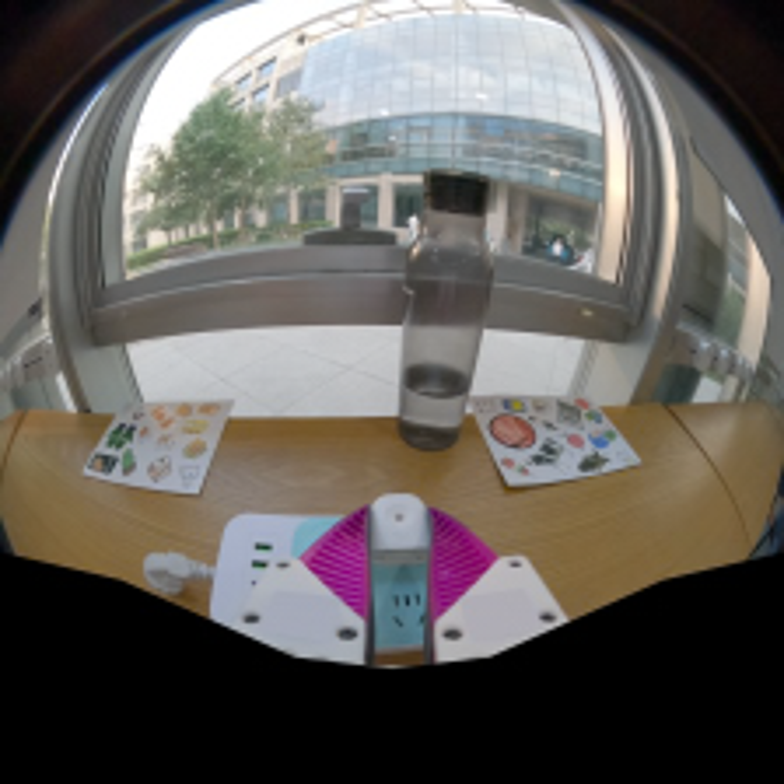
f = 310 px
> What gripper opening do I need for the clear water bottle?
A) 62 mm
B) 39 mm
A) 62 mm
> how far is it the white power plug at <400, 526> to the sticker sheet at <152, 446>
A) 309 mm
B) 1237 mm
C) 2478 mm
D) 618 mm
A) 309 mm
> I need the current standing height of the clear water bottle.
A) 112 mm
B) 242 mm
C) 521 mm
B) 242 mm
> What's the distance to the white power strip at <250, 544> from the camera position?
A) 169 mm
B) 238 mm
A) 169 mm
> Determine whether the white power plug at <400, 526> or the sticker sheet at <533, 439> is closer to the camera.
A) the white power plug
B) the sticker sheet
A) the white power plug
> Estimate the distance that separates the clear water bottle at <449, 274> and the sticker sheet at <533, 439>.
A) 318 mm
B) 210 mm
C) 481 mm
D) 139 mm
B) 210 mm
